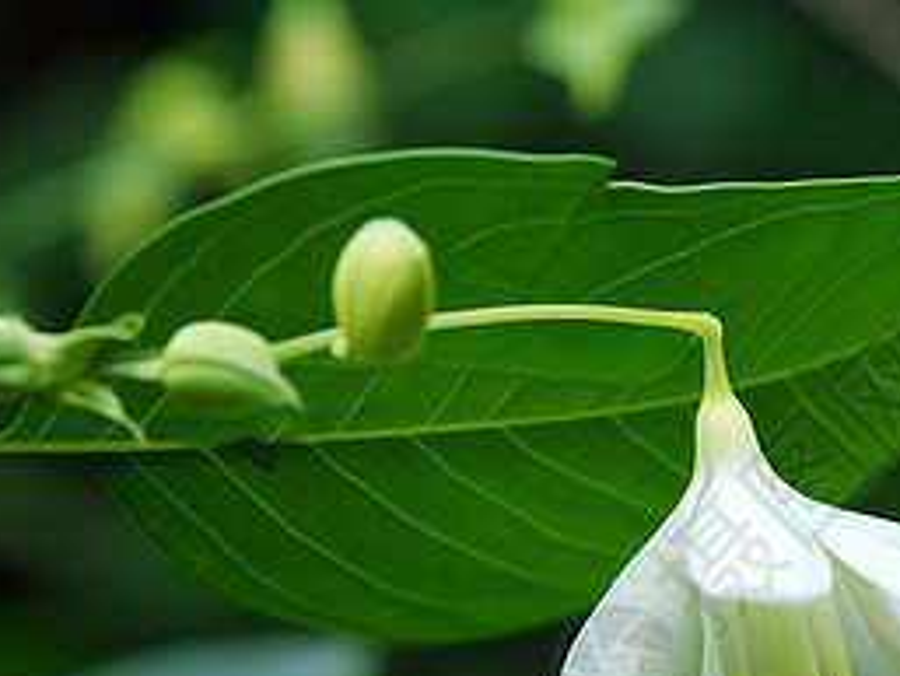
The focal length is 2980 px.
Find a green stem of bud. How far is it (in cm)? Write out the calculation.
Pixel: (541, 316)
Edges: (274, 345), (719, 323)
Apparent size = sqrt((719 - 274)^2 + (345 - 323)^2) = 446 px
Actual size: about 2.6 cm
Distance = focal length * actual size / apparent size = 2980 * 2.6 / 446 = 17.4 cm
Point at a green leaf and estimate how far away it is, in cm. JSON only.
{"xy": [590, 401], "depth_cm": 19.0}
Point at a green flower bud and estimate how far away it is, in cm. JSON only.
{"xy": [383, 292], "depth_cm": 16.5}
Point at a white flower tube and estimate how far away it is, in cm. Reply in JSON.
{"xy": [803, 670], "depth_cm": 17.7}
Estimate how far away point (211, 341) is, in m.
0.17
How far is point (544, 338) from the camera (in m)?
0.18
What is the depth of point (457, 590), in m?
0.20
